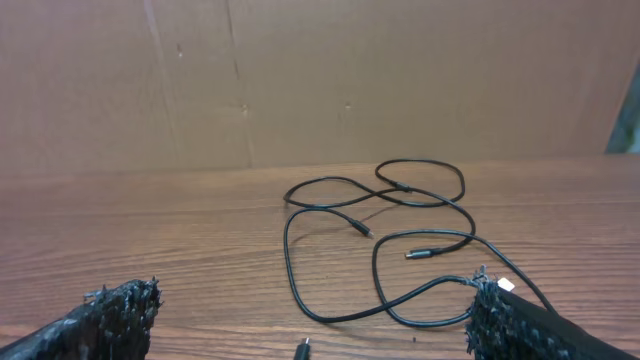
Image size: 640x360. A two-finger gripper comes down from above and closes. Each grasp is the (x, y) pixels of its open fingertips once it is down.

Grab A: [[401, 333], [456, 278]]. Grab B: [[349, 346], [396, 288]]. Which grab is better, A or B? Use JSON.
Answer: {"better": "A", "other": "slips"}

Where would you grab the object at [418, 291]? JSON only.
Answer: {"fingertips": [[376, 293], [441, 332]]}

